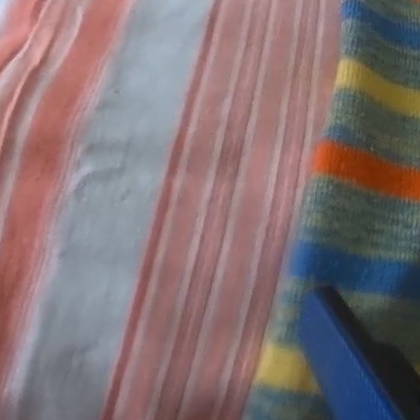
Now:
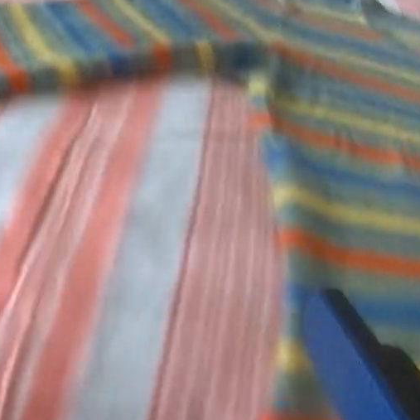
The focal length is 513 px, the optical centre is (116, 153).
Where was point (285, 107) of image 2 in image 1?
out of view
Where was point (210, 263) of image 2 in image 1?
out of view
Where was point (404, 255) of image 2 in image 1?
out of view
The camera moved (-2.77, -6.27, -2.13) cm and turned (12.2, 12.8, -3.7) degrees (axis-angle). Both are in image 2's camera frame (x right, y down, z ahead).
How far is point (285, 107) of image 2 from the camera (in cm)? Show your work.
In image 1: out of view, so can't triangulate
Estimated depth ~ 28.6 cm
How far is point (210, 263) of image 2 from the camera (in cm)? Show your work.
In image 1: out of view, so can't triangulate
Estimated depth ~ 20.7 cm
